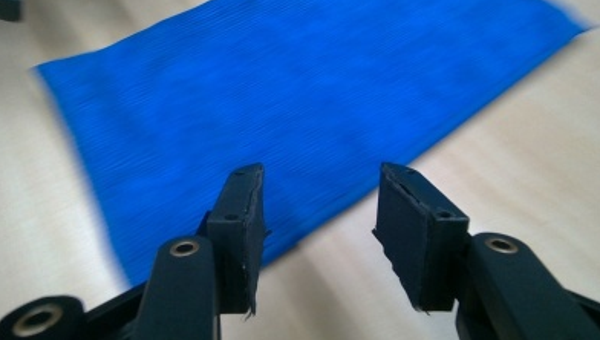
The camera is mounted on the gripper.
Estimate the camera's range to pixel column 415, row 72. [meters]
I'd estimate 0.190 m.
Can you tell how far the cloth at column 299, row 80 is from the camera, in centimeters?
Maybe 18.5 cm.
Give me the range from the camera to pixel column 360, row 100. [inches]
The depth is 7.1 in.
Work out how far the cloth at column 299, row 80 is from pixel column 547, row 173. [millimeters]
It comes to 132 mm.
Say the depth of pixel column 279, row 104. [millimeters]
The camera is 177 mm from pixel column 279, row 104.
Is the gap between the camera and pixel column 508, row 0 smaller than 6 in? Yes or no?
No
